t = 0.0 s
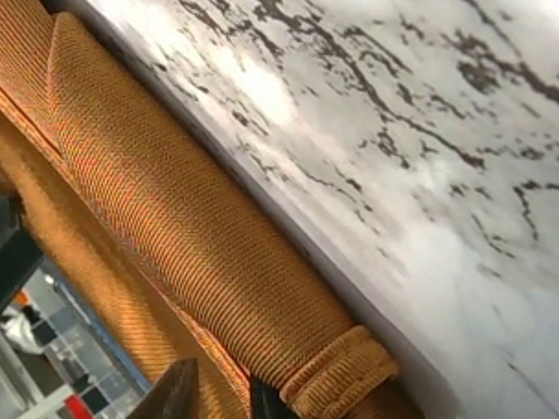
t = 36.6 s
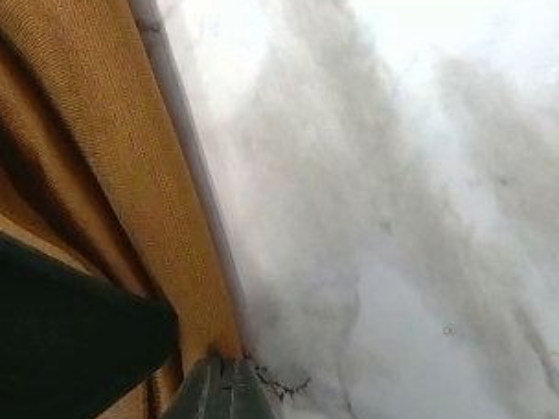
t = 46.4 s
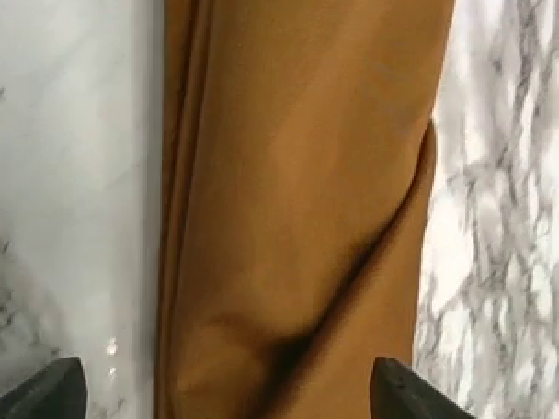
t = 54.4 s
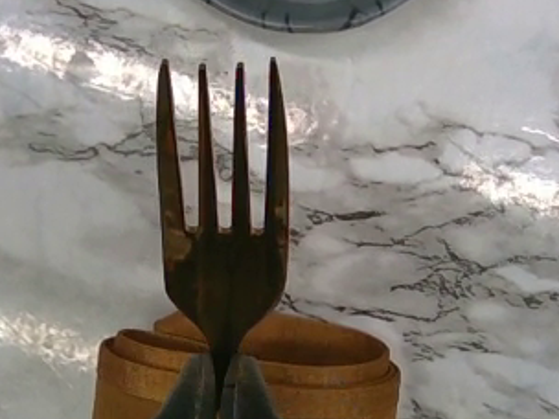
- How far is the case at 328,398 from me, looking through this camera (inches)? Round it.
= 7
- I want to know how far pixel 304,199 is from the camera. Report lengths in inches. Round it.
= 8
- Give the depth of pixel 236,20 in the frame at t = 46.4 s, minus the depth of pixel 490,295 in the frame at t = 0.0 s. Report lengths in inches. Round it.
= 3
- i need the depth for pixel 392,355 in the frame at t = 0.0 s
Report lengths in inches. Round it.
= 4
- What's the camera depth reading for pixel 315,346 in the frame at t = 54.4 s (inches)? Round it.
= 8
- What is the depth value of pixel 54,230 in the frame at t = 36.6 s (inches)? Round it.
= 7
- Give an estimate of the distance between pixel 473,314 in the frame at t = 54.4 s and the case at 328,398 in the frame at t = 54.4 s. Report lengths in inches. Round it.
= 2
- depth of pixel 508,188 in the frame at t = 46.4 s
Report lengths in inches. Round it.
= 11
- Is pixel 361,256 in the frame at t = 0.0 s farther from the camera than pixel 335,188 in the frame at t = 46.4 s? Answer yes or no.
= no
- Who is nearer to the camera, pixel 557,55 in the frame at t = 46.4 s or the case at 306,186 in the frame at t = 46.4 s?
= case at 306,186 in the frame at t = 46.4 s
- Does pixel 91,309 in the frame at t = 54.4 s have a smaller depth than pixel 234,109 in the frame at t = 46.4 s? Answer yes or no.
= no
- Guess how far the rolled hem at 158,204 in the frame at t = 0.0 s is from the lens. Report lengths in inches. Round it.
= 4
